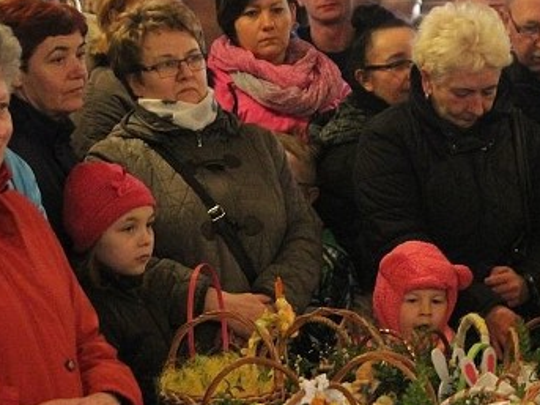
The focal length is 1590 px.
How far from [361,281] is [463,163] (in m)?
0.50

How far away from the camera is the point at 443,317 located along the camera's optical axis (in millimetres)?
3921

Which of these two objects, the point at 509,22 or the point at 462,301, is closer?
the point at 462,301

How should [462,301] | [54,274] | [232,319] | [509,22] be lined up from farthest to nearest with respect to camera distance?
[509,22] > [462,301] > [232,319] > [54,274]

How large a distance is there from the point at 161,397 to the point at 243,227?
777mm

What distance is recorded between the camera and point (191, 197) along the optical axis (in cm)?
408

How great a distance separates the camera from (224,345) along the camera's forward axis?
11.5 ft

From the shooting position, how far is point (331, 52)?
551 centimetres

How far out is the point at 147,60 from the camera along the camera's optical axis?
415 centimetres

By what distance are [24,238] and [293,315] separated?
0.87 metres

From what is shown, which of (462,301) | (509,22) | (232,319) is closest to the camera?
(232,319)

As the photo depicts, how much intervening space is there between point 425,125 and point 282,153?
43 cm

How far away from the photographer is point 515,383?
10.3 ft

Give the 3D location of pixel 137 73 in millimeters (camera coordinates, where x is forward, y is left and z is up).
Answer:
(4197, 343, 335)

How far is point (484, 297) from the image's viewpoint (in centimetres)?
425

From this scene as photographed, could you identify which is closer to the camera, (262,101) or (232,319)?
(232,319)

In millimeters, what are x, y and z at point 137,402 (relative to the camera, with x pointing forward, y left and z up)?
(3001, 249, -377)

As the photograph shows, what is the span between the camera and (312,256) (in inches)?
165

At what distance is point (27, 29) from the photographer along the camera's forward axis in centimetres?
388

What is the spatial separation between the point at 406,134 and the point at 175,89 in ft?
2.28

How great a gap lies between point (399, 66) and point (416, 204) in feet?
2.11

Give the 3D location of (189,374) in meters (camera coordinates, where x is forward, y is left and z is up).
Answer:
(3.43, 0.17, -0.37)

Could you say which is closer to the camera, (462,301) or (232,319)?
(232,319)
